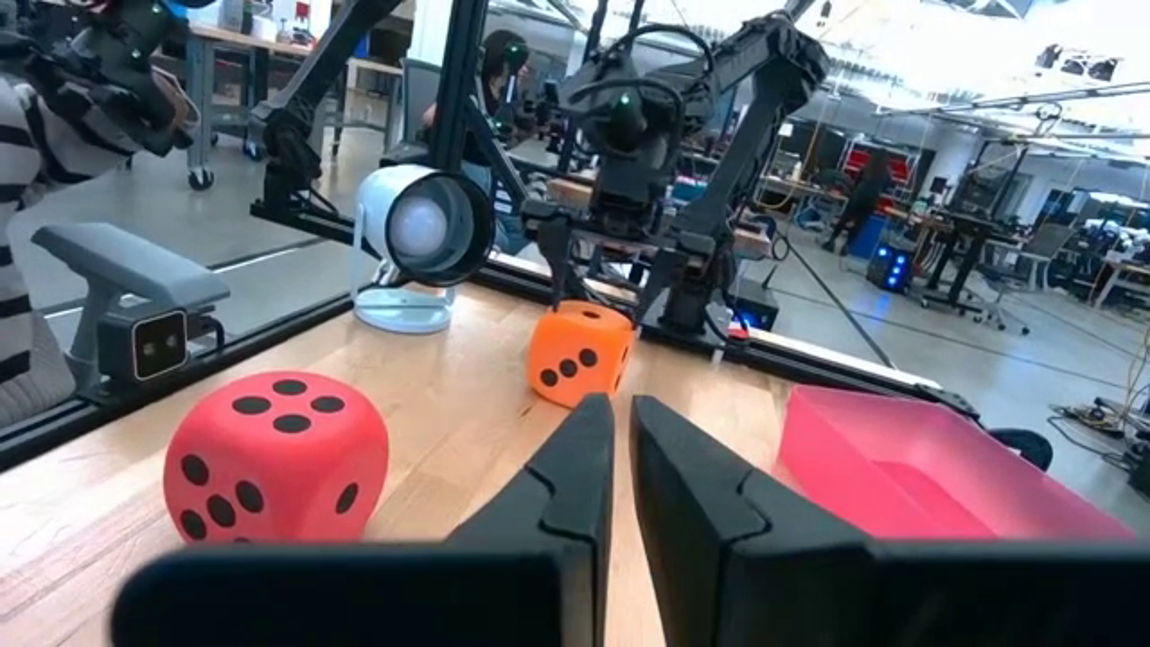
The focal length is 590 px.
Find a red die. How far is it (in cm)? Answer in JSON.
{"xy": [277, 450], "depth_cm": 26.9}
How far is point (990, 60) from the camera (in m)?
4.396
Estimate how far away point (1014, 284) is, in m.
4.910
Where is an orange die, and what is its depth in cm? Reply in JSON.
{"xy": [584, 335], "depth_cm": 51.5}
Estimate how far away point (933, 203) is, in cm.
478.2
